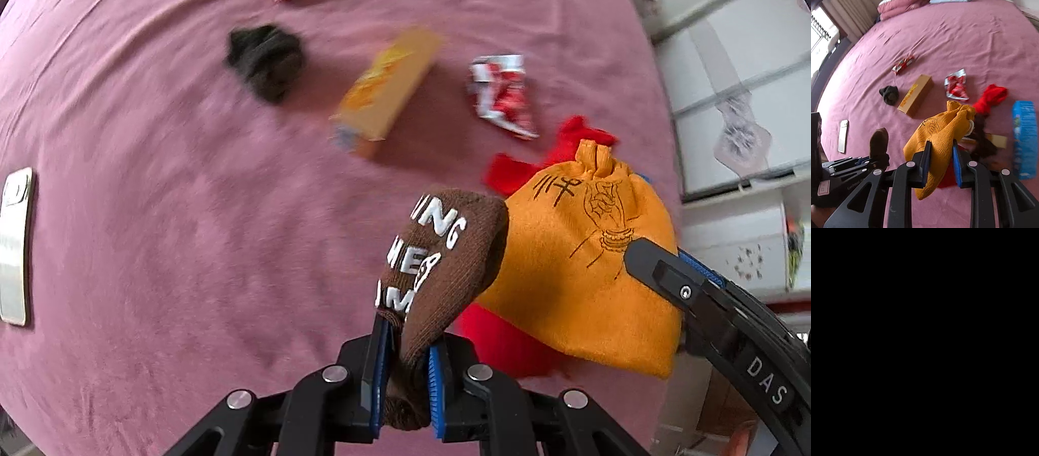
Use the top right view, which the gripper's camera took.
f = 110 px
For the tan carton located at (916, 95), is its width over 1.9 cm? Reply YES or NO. YES.
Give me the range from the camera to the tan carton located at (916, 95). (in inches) 10.8 in.
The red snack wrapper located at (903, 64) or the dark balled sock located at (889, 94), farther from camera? The red snack wrapper.
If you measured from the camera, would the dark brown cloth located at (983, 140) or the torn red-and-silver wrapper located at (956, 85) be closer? The dark brown cloth.
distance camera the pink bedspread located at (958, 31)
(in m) 0.389 m.
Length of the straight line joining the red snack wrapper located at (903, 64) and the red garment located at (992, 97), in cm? 32.5 cm.
